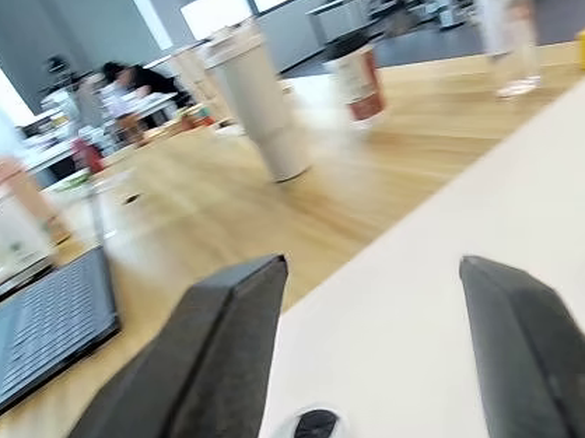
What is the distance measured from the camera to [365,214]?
0.426m

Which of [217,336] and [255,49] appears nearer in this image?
[217,336]

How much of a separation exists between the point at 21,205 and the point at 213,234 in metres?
0.408

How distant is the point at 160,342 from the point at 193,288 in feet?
0.044

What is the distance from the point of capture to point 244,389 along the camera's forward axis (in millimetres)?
77

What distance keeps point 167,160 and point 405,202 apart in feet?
2.435

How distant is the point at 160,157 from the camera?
1.088 m

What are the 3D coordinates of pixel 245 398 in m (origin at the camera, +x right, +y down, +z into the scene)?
(-0.008, 0.032, 0.077)

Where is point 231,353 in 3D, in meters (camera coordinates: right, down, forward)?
(-0.010, 0.022, 0.072)

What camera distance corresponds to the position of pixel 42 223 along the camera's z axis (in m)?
0.813

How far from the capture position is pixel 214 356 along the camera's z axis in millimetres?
67

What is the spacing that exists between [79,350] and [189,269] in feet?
0.414

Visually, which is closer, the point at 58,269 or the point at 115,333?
the point at 115,333

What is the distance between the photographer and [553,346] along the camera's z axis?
5.7 cm

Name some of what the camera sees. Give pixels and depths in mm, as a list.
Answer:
- laptop (7, 342): 527 mm
- wooden desk (364, 181): 495 mm

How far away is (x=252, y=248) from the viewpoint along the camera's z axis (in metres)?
0.473

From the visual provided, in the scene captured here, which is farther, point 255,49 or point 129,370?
point 255,49

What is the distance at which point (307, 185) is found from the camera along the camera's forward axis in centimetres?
55.6
